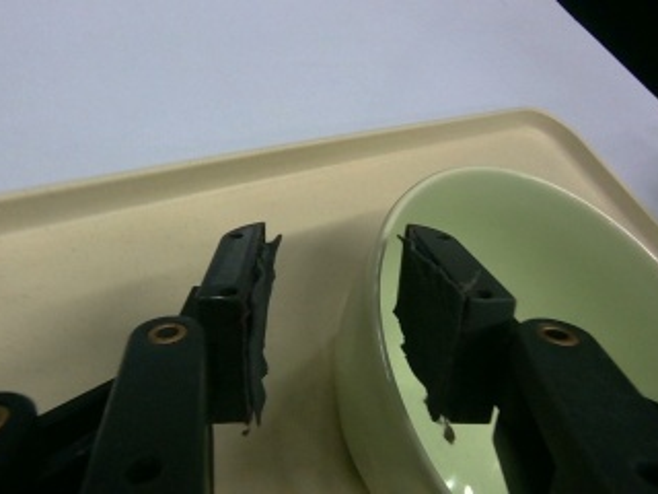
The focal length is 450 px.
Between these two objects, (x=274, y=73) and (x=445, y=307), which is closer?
(x=445, y=307)

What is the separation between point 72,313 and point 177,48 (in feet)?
0.48

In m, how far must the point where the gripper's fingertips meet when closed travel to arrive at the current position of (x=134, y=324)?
0.07

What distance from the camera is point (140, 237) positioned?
0.15 meters

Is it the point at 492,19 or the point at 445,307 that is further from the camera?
the point at 492,19

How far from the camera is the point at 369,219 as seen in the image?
20.3 centimetres

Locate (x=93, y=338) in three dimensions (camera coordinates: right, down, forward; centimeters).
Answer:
(-7.2, 2.8, 13.0)

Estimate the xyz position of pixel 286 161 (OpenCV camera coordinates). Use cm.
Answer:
(-1.9, -3.7, 19.4)

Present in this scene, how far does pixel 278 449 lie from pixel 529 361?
9.5cm

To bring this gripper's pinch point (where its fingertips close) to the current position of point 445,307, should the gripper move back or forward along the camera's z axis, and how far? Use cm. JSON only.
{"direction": "back", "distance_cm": 3.0}

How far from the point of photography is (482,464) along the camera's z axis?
16.2 cm

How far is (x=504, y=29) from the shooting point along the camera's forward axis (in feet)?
1.28

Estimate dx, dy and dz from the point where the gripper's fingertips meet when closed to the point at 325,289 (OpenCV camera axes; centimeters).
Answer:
(-0.2, 0.9, 6.1)

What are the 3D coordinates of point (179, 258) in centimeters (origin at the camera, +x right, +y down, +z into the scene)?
(-5.3, 0.4, 15.5)

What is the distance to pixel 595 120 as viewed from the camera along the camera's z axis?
1.192ft

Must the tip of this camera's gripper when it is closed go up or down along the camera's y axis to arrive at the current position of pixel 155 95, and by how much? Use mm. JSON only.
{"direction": "up", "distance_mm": 75}

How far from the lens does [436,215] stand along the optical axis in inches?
6.87

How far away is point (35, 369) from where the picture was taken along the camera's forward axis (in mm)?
120

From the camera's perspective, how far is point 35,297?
5.07 inches

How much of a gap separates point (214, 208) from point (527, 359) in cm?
13.1

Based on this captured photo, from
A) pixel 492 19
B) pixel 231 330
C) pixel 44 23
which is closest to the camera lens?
pixel 231 330

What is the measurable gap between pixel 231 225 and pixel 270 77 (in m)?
0.10

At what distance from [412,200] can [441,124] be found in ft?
0.38

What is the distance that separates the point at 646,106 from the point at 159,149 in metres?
0.44

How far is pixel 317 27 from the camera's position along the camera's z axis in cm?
27.5

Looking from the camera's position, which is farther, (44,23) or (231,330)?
(44,23)

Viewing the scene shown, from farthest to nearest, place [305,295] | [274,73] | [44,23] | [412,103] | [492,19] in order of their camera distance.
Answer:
[492,19], [412,103], [274,73], [44,23], [305,295]
